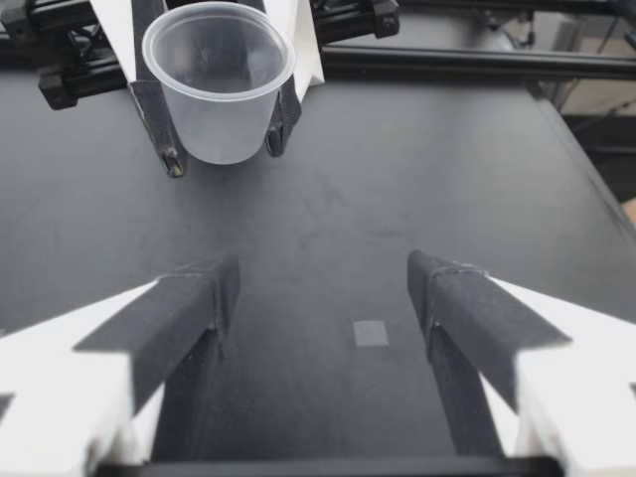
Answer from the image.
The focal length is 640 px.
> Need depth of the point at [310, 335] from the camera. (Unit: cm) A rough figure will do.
36 centimetres.
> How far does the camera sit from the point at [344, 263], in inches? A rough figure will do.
16 inches.
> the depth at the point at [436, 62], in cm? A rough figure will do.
60 centimetres.
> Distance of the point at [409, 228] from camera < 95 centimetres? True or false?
True.
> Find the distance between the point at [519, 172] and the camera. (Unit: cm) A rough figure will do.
49 centimetres.
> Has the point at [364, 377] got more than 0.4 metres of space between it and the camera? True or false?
False.
